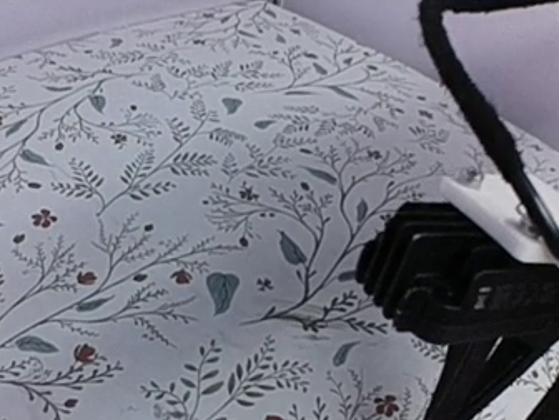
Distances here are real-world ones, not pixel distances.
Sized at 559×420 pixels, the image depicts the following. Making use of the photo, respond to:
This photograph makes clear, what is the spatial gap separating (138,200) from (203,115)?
13.0cm

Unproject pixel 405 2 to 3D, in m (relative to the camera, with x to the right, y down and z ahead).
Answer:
(0.163, -0.274, 0.702)

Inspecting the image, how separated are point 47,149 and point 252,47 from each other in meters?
0.293

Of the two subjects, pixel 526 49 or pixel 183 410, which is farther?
pixel 526 49

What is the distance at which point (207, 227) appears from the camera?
367 mm

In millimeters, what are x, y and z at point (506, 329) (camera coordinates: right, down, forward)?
(57, 29, 133)

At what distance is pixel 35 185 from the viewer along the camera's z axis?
0.364 m

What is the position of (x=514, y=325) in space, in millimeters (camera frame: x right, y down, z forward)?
(60, 29, 134)

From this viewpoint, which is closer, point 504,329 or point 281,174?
point 504,329

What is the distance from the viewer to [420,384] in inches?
11.80

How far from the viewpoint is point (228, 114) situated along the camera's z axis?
19.24 inches

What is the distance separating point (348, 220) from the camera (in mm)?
403

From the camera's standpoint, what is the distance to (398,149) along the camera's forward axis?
50.3cm

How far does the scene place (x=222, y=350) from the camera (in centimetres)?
29.2

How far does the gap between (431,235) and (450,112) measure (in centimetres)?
50.9

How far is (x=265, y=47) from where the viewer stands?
626 mm

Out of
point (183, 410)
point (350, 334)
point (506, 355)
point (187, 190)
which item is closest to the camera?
point (506, 355)

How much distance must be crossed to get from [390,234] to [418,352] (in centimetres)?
20.9

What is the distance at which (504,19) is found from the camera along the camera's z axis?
61.8cm

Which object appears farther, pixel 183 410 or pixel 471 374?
pixel 183 410

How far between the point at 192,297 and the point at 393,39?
1.772ft

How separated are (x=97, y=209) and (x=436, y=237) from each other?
0.281 metres

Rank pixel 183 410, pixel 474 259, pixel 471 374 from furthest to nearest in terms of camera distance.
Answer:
1. pixel 183 410
2. pixel 471 374
3. pixel 474 259
